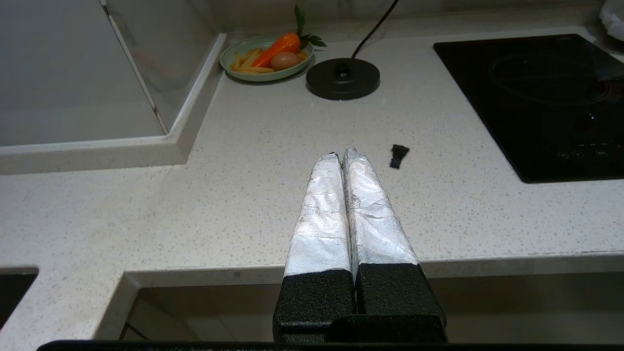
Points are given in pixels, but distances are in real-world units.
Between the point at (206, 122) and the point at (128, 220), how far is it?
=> 8.4 inches
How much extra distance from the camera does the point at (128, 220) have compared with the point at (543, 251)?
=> 2.5 inches
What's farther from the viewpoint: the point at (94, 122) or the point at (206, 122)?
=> the point at (206, 122)
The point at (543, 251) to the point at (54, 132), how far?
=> 24.9 inches
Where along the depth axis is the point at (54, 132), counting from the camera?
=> 17.4 inches
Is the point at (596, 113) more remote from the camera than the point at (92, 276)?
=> yes
